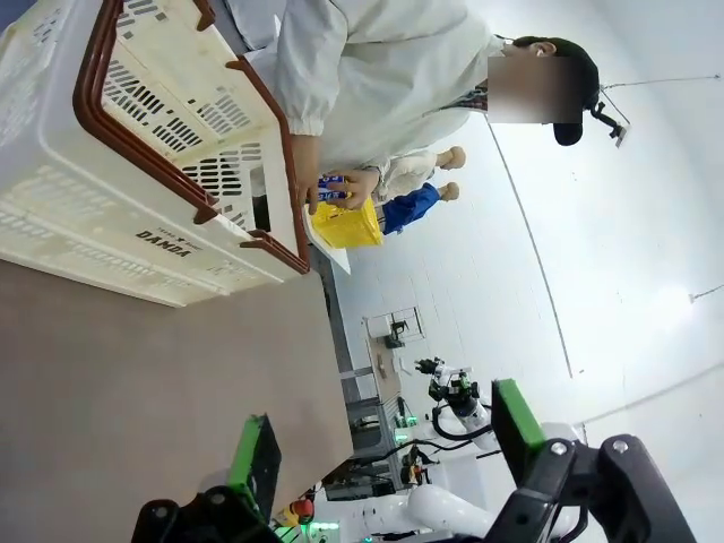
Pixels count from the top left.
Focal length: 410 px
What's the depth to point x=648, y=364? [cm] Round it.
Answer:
361
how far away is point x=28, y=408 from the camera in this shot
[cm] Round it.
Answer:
25
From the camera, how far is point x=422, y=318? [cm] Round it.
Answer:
451
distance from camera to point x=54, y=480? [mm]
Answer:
253
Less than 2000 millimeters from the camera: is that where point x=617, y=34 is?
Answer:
No.
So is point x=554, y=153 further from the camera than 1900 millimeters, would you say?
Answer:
Yes.
